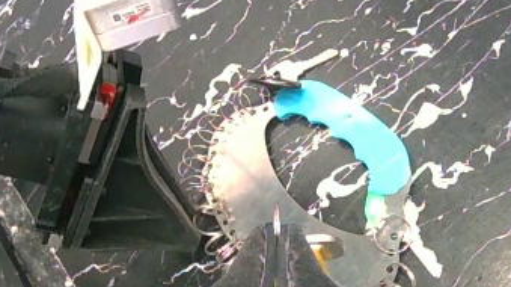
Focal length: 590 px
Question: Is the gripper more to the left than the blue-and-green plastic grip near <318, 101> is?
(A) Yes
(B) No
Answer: A

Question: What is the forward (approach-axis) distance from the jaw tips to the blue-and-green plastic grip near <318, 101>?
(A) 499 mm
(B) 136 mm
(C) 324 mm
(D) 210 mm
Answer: D

